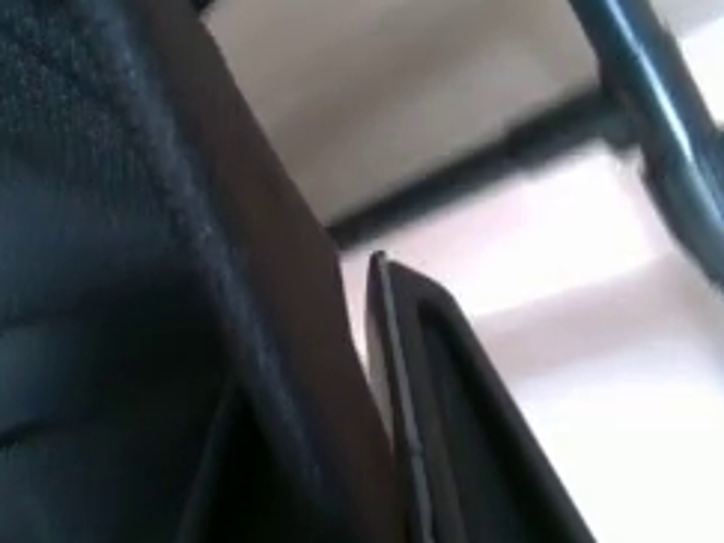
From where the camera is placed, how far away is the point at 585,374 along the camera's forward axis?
2.098 ft

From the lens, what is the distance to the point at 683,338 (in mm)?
598

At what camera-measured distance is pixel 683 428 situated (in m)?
0.592

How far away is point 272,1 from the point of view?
634mm

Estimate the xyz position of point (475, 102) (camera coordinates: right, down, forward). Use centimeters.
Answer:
(6.5, -9.8, 57.8)

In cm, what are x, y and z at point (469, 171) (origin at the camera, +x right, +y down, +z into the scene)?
(3.9, -3.7, 37.0)

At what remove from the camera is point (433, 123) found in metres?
0.601

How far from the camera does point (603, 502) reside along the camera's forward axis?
2.071 feet

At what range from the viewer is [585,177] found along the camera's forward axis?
595mm

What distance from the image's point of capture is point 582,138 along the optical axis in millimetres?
338

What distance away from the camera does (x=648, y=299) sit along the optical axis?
61.7 centimetres

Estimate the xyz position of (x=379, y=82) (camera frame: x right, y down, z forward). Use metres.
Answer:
(0.010, -0.120, 0.626)
